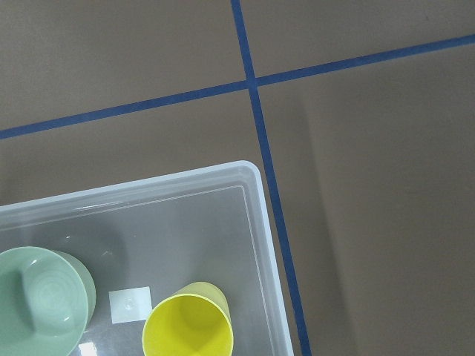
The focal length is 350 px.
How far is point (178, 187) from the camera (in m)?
0.371
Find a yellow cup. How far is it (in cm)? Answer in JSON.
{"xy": [188, 324], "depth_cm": 36.0}
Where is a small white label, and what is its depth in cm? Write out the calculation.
Location: (130, 304)
Opposite edges: (110, 307), (151, 302)
Size in pixels = sqrt((151 - 110)^2 + (307 - 302)^2) = 41 px
Physical size: about 4.4 cm
Distance from the camera = focal length * physical size / size in pixels = 350 * 4.4 / 41 = 37.6 cm
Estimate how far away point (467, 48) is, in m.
0.377
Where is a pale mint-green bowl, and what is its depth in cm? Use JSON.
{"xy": [47, 287], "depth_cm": 37.5}
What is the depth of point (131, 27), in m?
0.387
